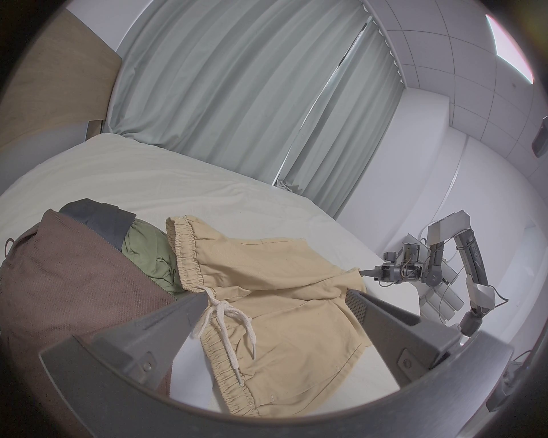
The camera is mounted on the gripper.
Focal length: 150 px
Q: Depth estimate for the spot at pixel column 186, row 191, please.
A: 45.6cm.
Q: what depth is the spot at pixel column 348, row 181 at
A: 192.7cm.
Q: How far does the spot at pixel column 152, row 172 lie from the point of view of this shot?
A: 43.5cm.
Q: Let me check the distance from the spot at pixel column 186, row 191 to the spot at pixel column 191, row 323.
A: 49.0cm.
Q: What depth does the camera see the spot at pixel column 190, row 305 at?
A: 6.6cm.
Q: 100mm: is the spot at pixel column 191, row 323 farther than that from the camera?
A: No.
